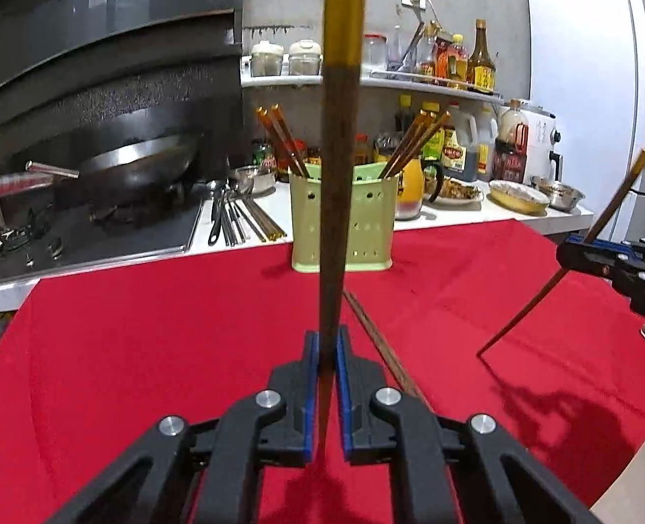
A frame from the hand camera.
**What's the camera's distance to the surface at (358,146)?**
Roughly 0.795 meters from the viewpoint.

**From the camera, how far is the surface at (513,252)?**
It's 0.466 meters away.

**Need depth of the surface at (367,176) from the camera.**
0.434 meters from the camera.

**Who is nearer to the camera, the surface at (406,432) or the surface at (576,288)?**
The surface at (406,432) is closer.

